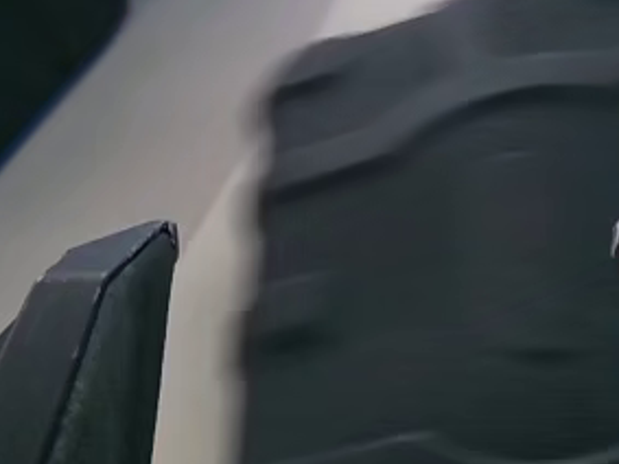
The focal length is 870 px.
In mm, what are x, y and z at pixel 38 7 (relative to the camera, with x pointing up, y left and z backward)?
(116, 139, -444)

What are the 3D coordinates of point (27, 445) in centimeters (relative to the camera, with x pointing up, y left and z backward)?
(-1.5, 2.0, -6.3)

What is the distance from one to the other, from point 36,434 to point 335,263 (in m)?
0.189

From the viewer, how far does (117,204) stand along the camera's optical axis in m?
0.364

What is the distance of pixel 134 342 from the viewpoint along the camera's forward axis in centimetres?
8.3

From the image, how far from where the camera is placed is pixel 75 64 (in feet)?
1.528

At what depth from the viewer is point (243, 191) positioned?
1.062 ft

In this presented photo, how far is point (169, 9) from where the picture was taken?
0.517m

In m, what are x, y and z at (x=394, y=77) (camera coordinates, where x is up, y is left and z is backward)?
(0.057, -0.031, -0.316)

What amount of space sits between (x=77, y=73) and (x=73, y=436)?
43.2 centimetres

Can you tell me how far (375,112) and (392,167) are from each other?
0.121ft

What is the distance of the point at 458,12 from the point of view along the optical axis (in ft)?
1.115

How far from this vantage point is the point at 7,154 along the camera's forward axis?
42.6cm

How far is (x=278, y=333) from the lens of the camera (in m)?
0.236

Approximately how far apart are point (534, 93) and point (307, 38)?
18.0 cm

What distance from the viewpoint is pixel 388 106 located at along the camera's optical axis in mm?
302
